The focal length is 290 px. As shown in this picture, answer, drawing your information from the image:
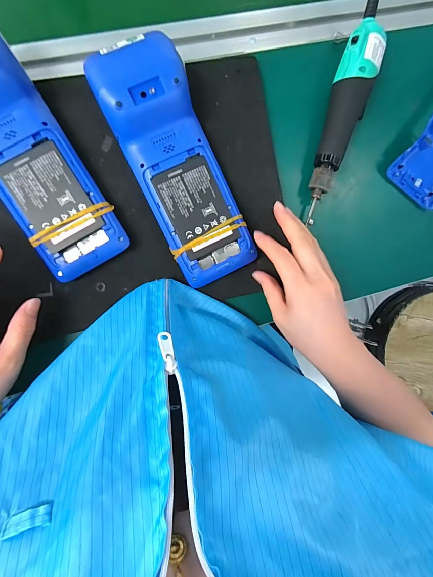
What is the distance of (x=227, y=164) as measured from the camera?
0.308 m

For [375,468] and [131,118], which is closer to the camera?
[375,468]

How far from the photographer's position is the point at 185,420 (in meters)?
0.187

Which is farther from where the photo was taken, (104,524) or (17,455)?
(17,455)

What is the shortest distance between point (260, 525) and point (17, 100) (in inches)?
15.11

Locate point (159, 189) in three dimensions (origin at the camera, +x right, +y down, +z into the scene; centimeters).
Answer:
(-5.6, -9.7, 28.0)

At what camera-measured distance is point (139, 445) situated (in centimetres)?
18.3

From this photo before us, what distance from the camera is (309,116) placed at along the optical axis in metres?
0.330

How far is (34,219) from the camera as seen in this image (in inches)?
10.58

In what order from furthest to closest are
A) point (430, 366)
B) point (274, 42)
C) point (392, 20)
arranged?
point (430, 366), point (392, 20), point (274, 42)

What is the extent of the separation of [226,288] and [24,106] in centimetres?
25.8

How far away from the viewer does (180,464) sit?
17.4 cm

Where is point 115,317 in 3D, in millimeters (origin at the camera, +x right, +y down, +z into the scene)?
(-91, 26, 256)

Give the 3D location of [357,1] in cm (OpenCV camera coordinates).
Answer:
(16.1, -32.7, 32.4)

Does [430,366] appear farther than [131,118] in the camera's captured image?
Yes

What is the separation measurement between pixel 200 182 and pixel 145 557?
0.285m

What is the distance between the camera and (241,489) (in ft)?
0.603

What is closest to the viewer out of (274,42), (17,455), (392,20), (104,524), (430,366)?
(104,524)

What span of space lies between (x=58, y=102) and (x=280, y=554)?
1.337ft

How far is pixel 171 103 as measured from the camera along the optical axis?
0.845 feet

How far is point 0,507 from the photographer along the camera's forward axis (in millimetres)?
174

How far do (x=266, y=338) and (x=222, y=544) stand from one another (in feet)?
0.626

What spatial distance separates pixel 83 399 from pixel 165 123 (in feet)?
0.822
